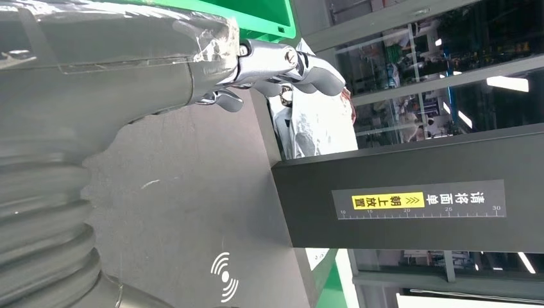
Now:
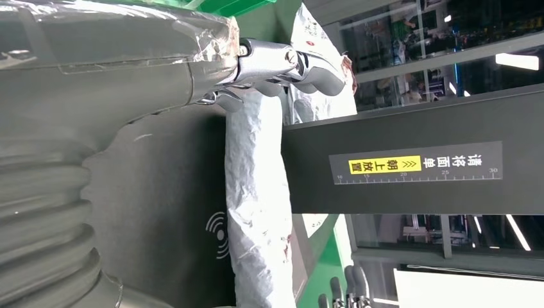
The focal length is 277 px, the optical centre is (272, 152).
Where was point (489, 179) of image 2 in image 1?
[493, 216]
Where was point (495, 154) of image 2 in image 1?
[498, 192]
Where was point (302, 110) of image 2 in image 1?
[304, 143]
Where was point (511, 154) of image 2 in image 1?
[513, 192]
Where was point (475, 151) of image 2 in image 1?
[478, 188]
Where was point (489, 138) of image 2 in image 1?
[490, 177]
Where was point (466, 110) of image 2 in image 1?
[468, 148]
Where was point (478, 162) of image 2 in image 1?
[481, 199]
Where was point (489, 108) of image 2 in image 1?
[489, 147]
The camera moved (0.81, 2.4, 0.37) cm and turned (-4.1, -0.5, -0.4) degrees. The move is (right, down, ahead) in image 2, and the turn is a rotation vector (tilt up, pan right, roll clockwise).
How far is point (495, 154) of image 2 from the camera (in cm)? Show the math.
Same point in image 1: (498, 192)
Lens distortion: small
Corrected for the turn = (498, 192) rotated by (4.1, 0.5, 0.4) degrees = (500, 174)
Parallax in y = 174 − 154 = 20 px
Pixels from centre = 174 − 152 = 22 px
Depth = (focal length × move down − pixels from centre × move ahead) ÷ parallax = (277 × 2.4 − 22 × 0.37) ÷ 20 = (664.8 − 8.14) ÷ 20 = 656.66 ÷ 20 = 32.8 cm
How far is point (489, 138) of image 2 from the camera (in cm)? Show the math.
Same point in image 1: (490, 177)
Lens distortion: small
Corrected for the turn = (490, 177) rotated by (4.1, 0.5, 0.4) degrees = (493, 159)
Parallax in y = 159 − 138 = 21 px
Pixels from centre = 159 − 152 = 7 px
Depth = (focal length × move down − pixels from centre × move ahead) ÷ parallax = (277 × 2.4 − 7 × 0.37) ÷ 21 = (664.8 − 2.59) ÷ 21 = 662.21 ÷ 21 = 31.5 cm
